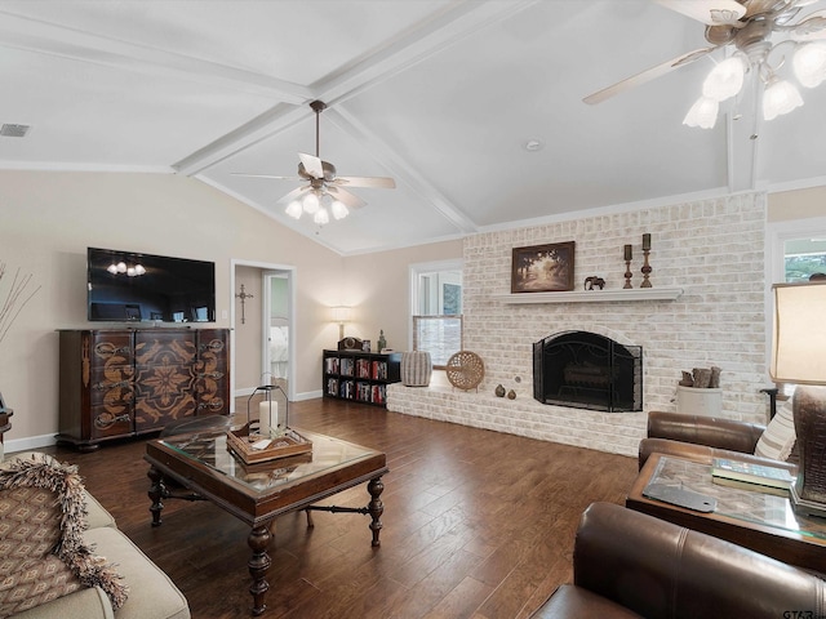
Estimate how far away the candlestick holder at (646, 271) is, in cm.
407.8
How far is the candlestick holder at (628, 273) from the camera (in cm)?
417.6
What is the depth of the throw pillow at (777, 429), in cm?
192.6
